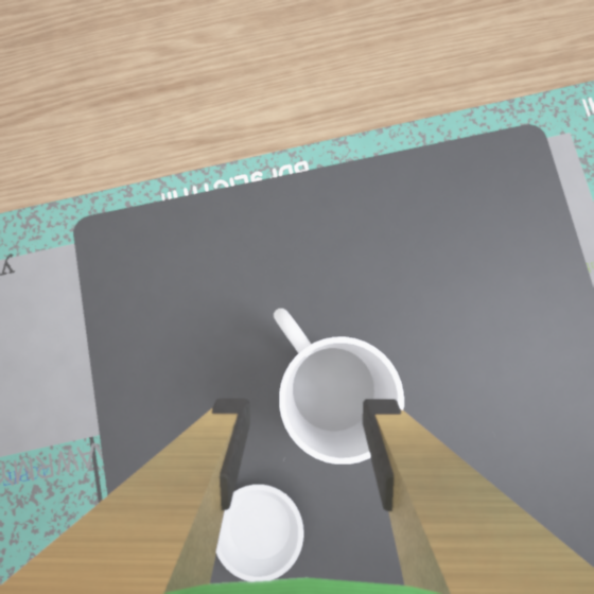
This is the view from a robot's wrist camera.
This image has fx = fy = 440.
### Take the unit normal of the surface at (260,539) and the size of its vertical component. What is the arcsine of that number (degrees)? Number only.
90

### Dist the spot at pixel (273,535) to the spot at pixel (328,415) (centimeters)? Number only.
10.5

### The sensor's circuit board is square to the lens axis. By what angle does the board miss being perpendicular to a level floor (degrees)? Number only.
81

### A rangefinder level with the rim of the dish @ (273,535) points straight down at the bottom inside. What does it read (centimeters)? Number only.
1.3

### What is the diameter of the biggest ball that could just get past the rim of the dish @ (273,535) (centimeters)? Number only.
6.4

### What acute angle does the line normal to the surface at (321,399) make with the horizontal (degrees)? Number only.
90

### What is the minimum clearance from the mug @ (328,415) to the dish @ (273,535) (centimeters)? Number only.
5.3

